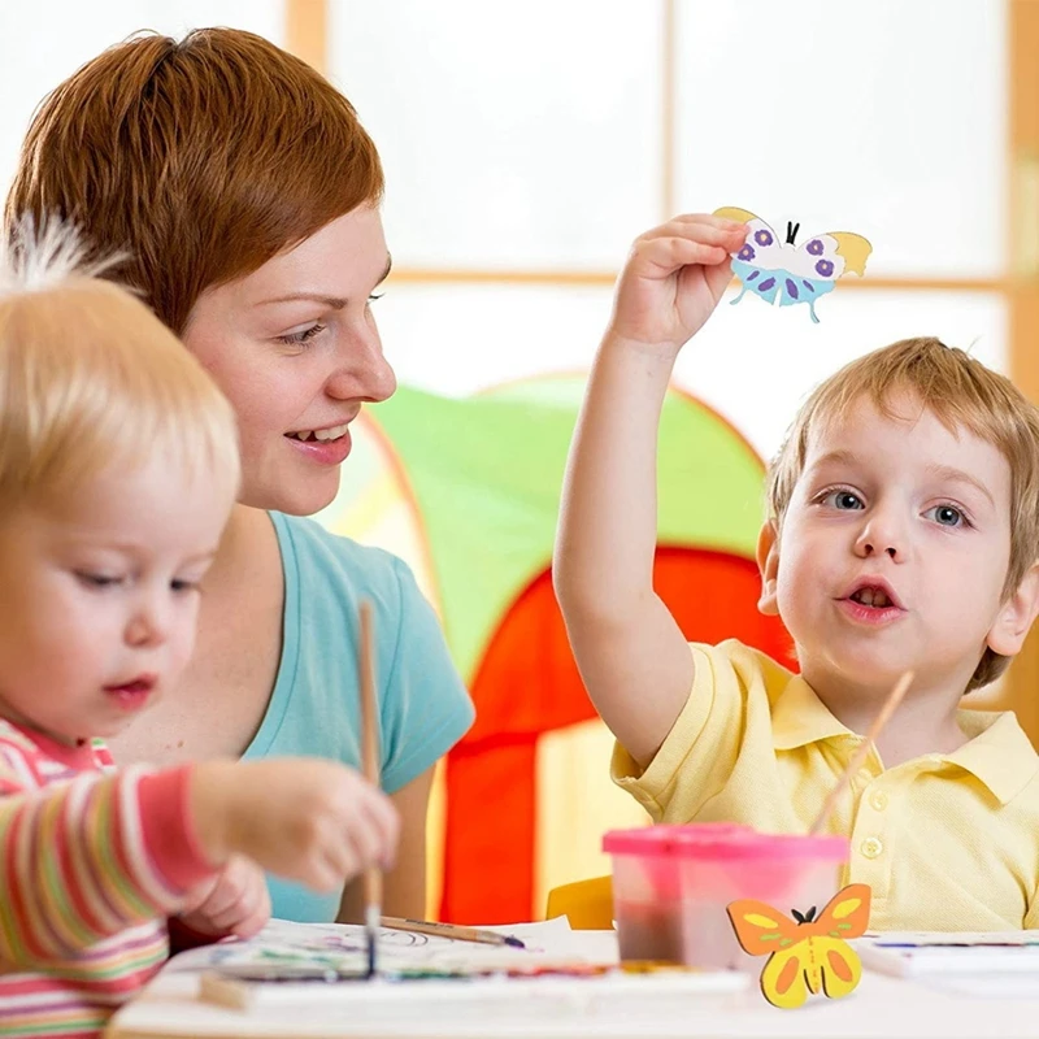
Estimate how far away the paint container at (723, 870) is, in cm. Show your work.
Opposite edges: (602, 850), (847, 850)
Real size across the view: about 9.1 cm
Size in the image = 847 - 602 = 245 px
Focal length: about 3450 px
Depth = focal length * real size / size in the image = 3450 * 9.1 / 245 = 128.1 cm
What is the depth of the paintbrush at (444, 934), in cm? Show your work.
Opposite edges: (380, 922), (523, 942)
Real size across the view: about 5.8 cm
Size in the image = sqrt((523 - 380)^2 + (942 - 922)^2) = 144 px
Depth = focal length * real size / size in the image = 3450 * 5.8 / 144 = 139.0 cm
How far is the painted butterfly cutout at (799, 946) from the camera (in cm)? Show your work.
Opposite edges: (727, 915), (869, 915)
Real size across the view: about 5.2 cm
Size in the image = 869 - 727 = 142 px
Depth = focal length * real size / size in the image = 3450 * 5.2 / 142 = 126.3 cm
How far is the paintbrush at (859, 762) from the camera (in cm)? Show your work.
Opposite edges: (911, 673), (811, 836)
Real size across the view: about 7.2 cm
Size in the image = sqrt((911 - 811)^2 + (836 - 673)^2) = 191 px
Depth = focal length * real size / size in the image = 3450 * 7.2 / 191 = 130.1 cm
